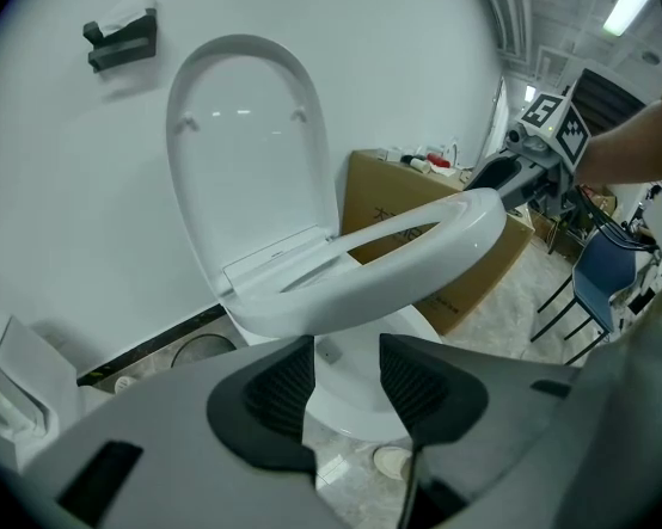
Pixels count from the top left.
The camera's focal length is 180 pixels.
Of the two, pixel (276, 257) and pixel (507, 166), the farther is pixel (276, 257).
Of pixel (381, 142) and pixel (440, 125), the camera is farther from pixel (440, 125).
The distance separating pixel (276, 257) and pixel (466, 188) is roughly 44.6 cm.
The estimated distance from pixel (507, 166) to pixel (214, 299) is 106.5 cm.
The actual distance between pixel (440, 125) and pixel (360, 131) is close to 103.0 cm.
